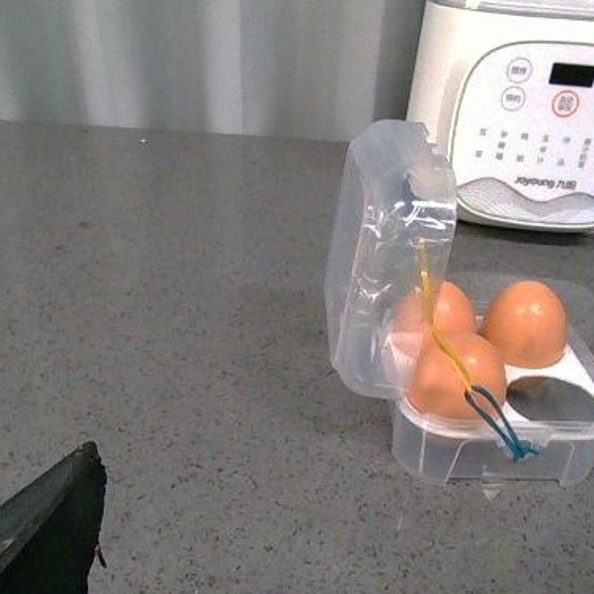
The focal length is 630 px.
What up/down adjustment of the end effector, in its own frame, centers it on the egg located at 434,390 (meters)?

0.081 down

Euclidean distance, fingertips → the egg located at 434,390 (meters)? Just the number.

0.166

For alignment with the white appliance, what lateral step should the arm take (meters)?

0.169 to the right

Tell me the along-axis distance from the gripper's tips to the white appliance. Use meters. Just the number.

0.397

